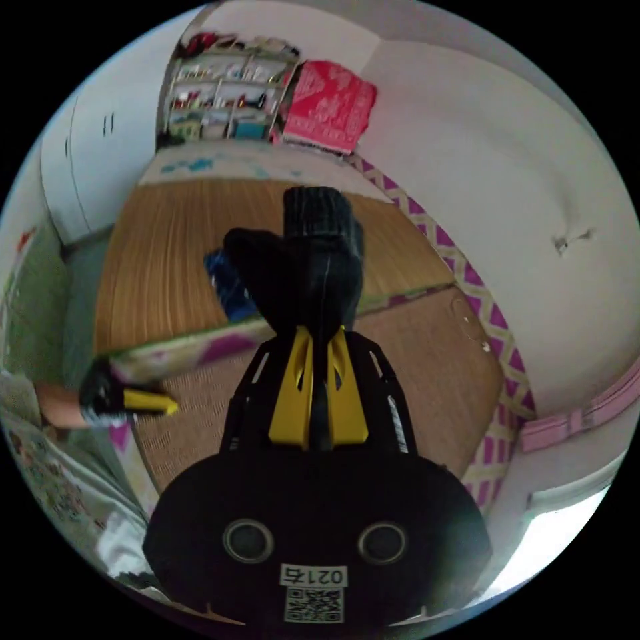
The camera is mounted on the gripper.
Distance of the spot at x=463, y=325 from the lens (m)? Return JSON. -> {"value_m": 1.21}
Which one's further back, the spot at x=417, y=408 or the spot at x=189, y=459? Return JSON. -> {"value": "spot at x=417, y=408"}
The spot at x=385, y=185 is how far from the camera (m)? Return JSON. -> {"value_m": 1.79}
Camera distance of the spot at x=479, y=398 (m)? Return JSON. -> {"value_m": 0.95}
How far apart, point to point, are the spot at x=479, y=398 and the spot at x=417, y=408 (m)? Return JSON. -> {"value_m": 0.66}
